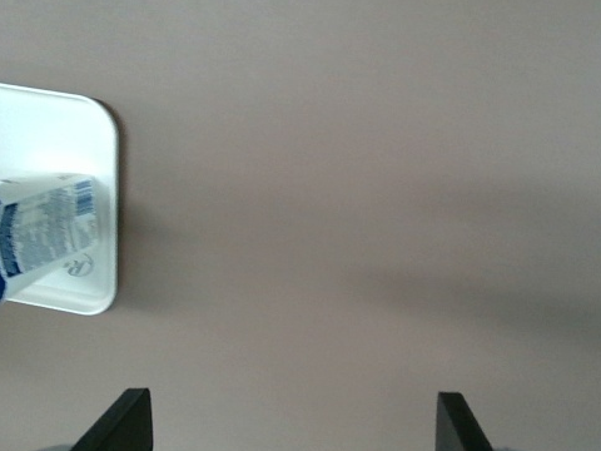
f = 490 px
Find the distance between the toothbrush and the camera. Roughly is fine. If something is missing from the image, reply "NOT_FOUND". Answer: NOT_FOUND
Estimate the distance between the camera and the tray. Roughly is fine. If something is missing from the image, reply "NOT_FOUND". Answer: 47cm
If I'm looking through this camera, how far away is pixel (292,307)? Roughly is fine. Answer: 48cm
